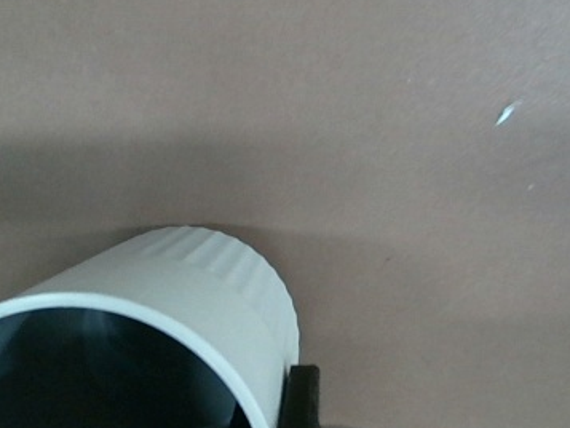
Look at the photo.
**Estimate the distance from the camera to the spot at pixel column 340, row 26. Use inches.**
8.1 in

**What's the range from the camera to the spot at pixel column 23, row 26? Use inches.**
8.5 in

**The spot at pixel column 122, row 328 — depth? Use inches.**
8.5 in

